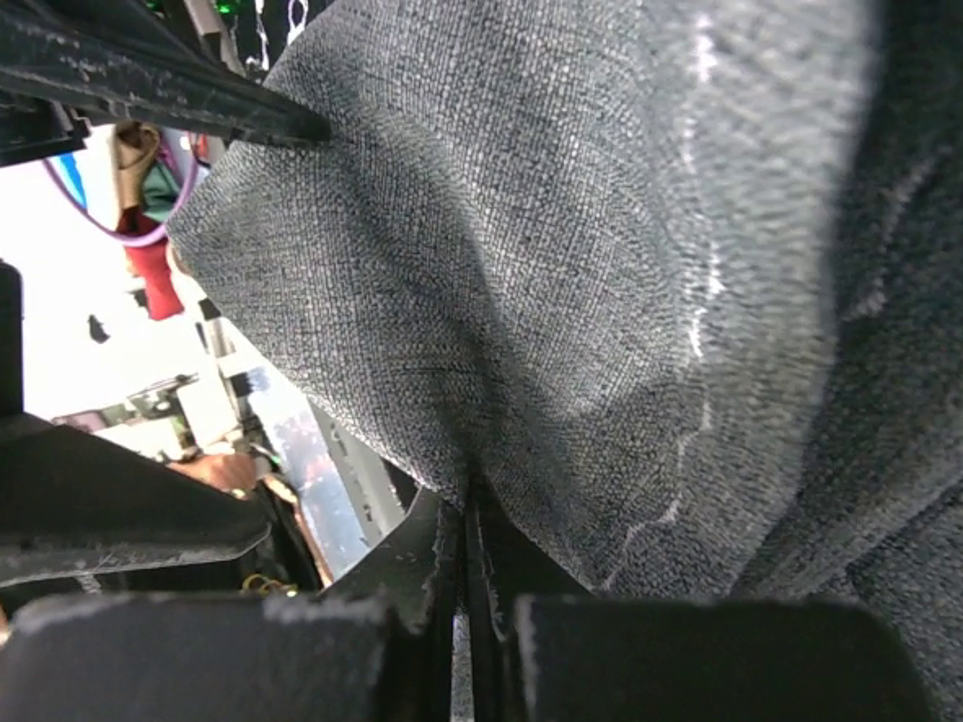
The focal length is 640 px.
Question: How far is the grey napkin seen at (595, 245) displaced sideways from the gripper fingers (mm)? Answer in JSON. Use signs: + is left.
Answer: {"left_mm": -22}

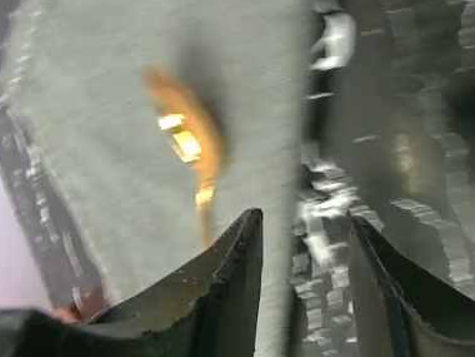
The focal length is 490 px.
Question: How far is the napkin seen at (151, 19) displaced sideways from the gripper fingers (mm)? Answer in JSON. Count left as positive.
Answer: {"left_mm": 76}

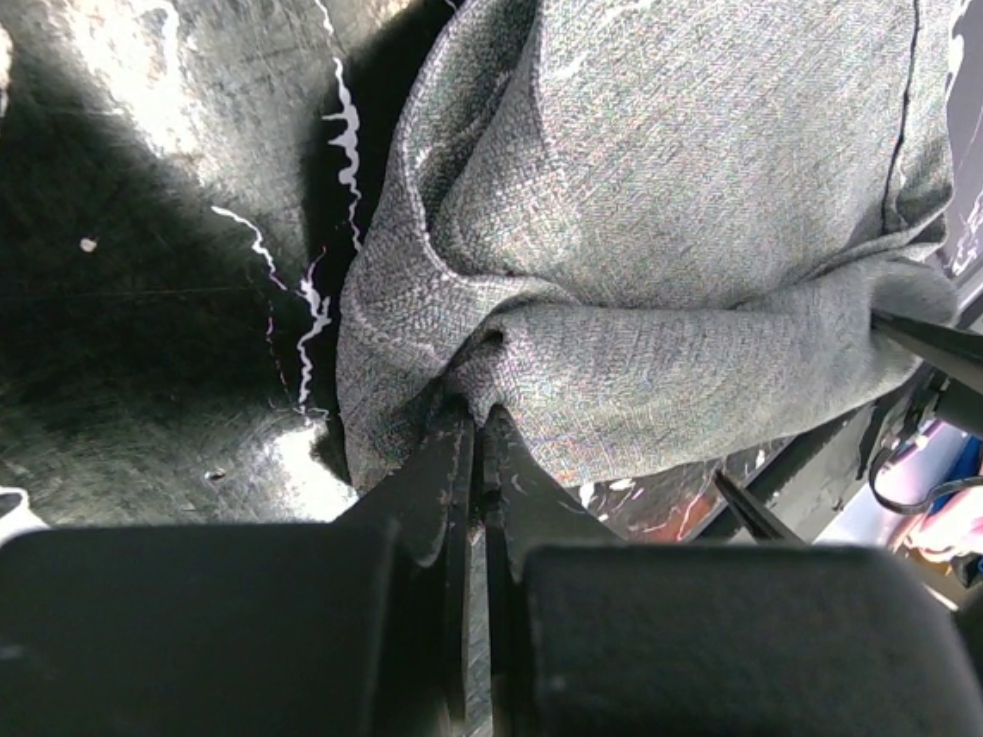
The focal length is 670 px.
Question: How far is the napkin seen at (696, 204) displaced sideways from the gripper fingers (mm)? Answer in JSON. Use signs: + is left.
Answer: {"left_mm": -58}

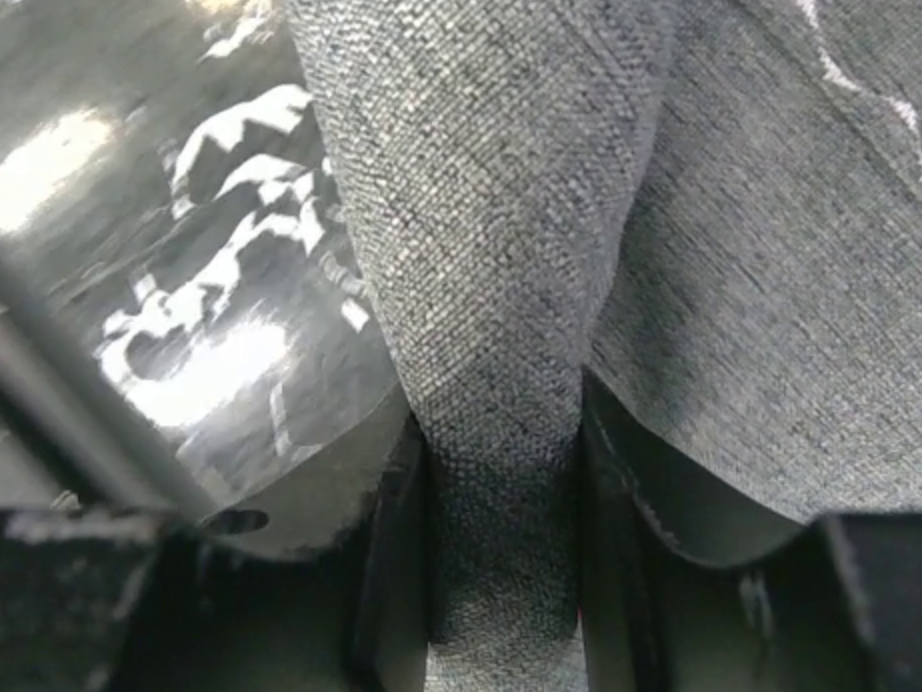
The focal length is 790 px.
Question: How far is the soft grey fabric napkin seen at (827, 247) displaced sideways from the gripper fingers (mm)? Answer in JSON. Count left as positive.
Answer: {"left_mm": -58}

